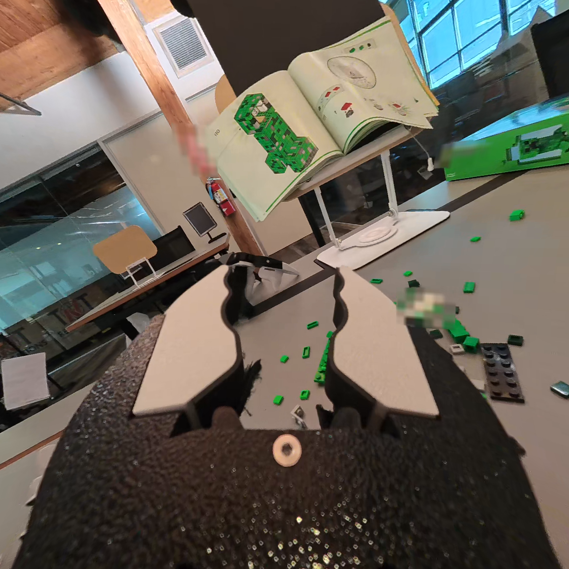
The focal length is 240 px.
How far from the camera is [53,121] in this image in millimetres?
2898

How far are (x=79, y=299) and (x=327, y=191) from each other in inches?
170.15

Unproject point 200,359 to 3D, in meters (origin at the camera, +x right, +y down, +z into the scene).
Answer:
(-0.026, 0.023, 0.073)

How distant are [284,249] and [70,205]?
309.1 centimetres

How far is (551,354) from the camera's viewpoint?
163 mm

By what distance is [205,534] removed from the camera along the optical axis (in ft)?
0.128

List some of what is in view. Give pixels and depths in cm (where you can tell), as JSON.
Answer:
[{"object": "green plate strip", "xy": [322, 361]}, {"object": "grey table", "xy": [439, 261], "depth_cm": 31.7}, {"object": "white stand", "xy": [385, 237], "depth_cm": 45.0}, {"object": "green set box", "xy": [523, 144], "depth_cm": 42.3}, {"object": "black studded plate", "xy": [502, 372], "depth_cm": 16.4}, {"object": "open instruction booklet", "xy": [308, 123], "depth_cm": 37.1}]

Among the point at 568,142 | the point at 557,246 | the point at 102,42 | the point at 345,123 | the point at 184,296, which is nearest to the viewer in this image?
the point at 184,296

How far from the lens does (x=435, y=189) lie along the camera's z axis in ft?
1.938

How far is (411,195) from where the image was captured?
3.017 meters

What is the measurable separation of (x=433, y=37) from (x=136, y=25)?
4.585 meters

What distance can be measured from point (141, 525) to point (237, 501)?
0.052 ft

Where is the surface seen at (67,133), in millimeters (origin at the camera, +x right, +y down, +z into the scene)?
(-2695, -1872, 2960)

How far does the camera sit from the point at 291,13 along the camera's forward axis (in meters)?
0.393

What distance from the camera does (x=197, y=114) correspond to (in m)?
3.180

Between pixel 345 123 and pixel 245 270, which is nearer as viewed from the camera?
pixel 345 123

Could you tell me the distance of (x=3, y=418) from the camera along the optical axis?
6.621 ft

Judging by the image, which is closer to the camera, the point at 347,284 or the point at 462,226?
the point at 347,284
